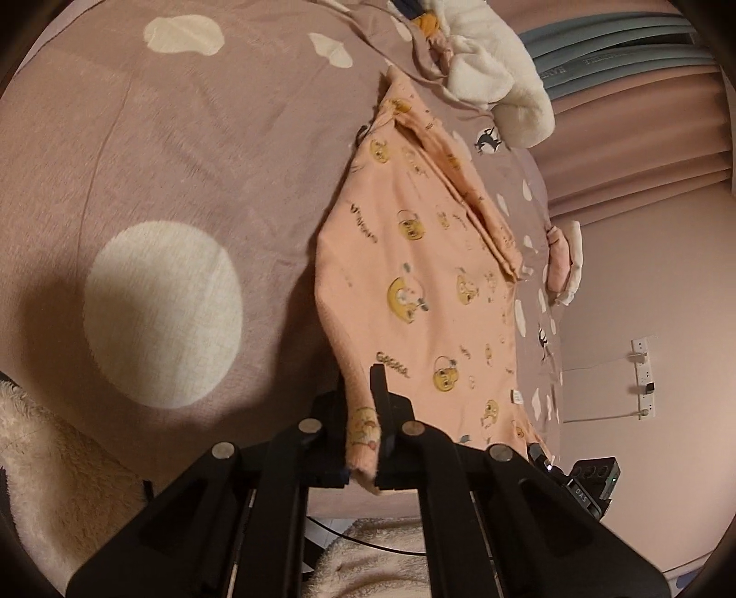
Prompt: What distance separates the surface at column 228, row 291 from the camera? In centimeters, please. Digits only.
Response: 10.2

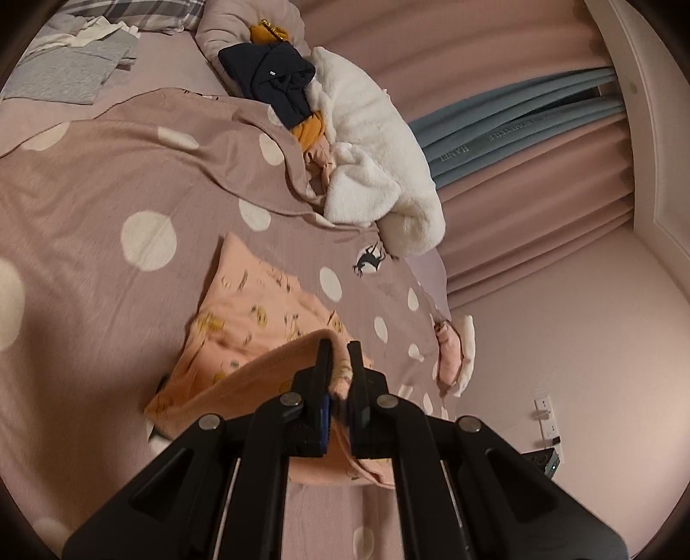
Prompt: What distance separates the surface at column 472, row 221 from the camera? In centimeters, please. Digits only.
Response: 132.3

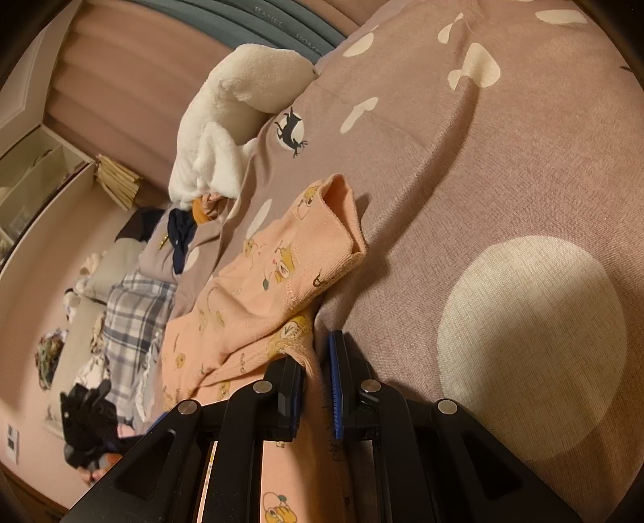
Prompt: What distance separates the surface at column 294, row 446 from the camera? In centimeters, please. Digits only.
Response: 7.8

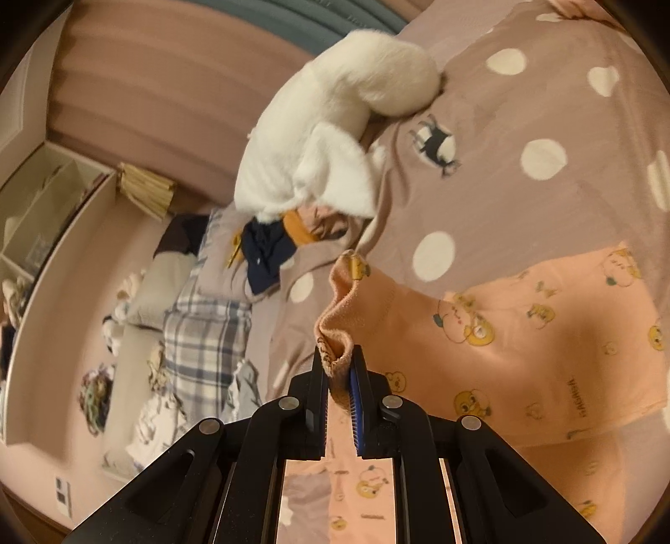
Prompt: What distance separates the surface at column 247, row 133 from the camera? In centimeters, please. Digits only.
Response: 102.4

